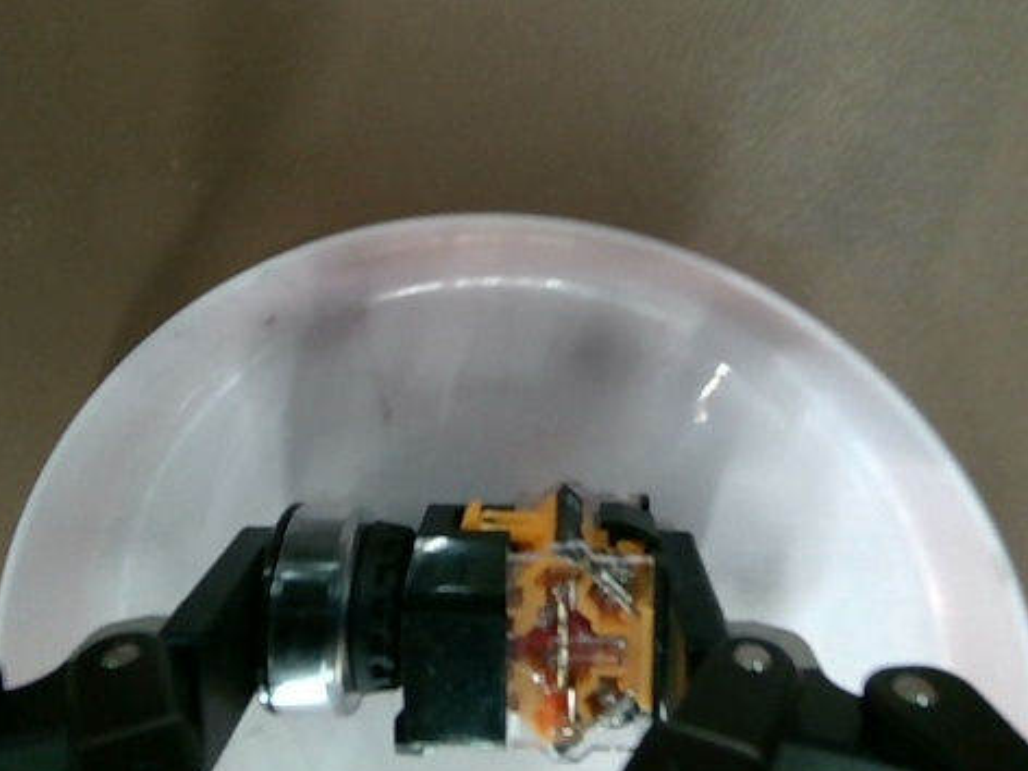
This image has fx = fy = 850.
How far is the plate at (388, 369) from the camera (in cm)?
14.6
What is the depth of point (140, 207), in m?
0.165
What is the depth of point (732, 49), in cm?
15.3
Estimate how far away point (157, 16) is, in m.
0.162
